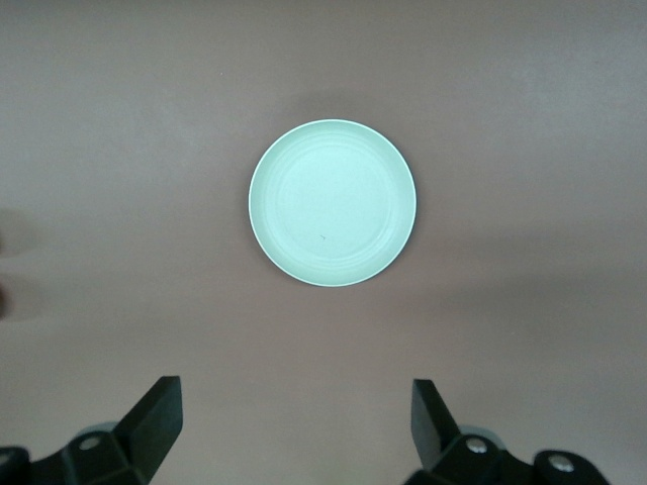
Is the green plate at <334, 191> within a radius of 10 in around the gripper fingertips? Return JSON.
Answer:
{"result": false}
